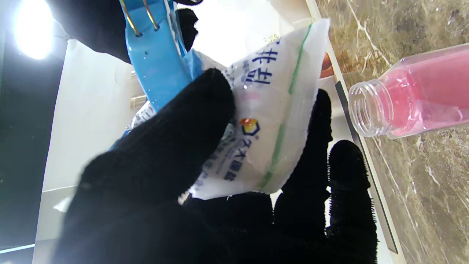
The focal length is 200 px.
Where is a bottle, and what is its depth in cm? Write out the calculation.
Pixel: (411, 103)
Opposite edges: (404, 58), (420, 132)
Size in the image = sqrt((420 - 404)^2 + (132 - 58)^2) = 76 px
True size: about 5.8 cm
Distance from the camera = focal length * true size / size in the image = 200 * 5.8 / 76 = 15.3 cm
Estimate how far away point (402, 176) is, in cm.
35.5
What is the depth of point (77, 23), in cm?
14.9
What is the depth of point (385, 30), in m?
0.311
